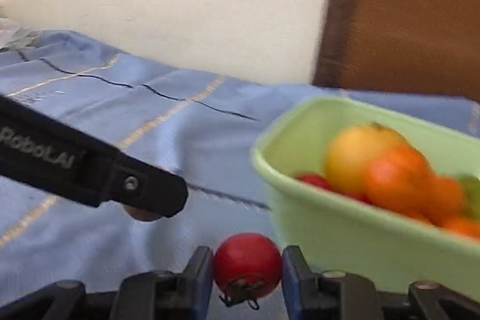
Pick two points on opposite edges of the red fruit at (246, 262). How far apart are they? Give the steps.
Physical size ~ 2.3 cm
Endpoints: (242, 233), (252, 302)
Size in pixels = sqrt((252 - 242)**2 + (302 - 233)**2) = 70 px
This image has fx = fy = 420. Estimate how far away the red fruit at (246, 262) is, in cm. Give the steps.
Depth = focal length * physical size / size in pixels = 420 * 2.3 / 70 = 13.8 cm
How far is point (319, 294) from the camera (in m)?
0.097
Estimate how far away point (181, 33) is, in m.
0.509
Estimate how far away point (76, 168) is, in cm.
11.6
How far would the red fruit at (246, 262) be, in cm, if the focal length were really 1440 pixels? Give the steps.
Depth = focal length * physical size / size in pixels = 1440 * 2.3 / 70 = 47.3 cm
